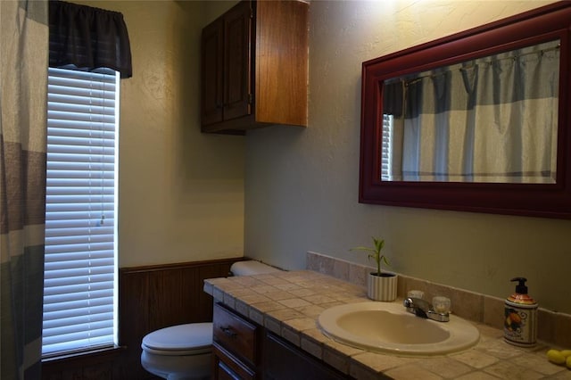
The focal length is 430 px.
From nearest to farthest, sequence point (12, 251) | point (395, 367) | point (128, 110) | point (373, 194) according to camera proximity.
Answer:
point (395, 367) < point (12, 251) < point (373, 194) < point (128, 110)

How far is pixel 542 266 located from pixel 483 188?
0.27m

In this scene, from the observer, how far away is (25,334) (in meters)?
1.31

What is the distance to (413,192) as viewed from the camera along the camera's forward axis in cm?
156

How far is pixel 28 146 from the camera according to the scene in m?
1.27

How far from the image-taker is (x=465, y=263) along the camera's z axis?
1403 mm

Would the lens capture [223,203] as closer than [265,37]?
No

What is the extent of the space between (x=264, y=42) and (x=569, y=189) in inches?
55.6

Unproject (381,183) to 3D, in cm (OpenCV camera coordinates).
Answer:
(37, -3, 169)

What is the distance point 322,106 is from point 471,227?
0.93 metres

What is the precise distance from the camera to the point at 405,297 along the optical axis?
160 centimetres

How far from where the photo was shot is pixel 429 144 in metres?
1.53

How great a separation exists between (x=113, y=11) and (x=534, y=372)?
2.44 m

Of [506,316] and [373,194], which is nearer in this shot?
[506,316]

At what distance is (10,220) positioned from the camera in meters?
1.20

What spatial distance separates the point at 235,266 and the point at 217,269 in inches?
10.1

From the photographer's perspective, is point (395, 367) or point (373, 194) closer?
point (395, 367)

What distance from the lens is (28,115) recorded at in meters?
1.27

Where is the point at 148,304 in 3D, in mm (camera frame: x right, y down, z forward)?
(-782, 655, 2477)

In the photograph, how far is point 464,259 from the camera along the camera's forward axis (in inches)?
55.3

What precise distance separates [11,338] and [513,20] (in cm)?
167

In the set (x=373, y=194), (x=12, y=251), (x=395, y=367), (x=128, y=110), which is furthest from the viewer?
(x=128, y=110)

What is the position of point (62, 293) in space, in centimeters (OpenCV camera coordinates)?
(-119, 55, 230)
